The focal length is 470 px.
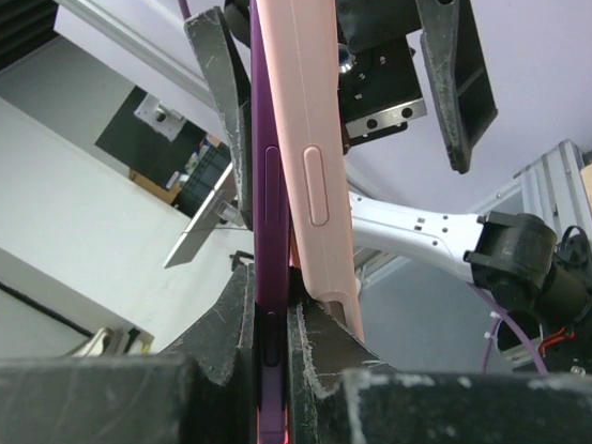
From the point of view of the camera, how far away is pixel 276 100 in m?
0.087

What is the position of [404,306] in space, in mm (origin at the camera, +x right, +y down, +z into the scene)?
(197, 155, 860)

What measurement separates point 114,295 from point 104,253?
0.887 feet

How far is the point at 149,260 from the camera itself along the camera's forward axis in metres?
2.799

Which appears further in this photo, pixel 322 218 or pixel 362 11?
pixel 362 11

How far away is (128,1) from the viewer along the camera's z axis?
2.769ft

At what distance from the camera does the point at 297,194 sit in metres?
0.093

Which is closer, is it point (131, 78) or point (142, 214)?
point (131, 78)

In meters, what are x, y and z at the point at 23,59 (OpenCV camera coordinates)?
(-1.884, -1.123, 3.092)

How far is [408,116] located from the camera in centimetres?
25.4

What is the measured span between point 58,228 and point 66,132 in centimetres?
75.5

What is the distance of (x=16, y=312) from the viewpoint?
2.457m

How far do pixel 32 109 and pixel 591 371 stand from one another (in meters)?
3.292

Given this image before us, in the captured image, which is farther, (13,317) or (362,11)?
(13,317)

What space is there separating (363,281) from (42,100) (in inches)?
111.69

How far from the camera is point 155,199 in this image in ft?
10.009

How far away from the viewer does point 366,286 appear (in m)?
1.041

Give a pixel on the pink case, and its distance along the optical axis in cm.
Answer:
[310, 116], 8.8 cm
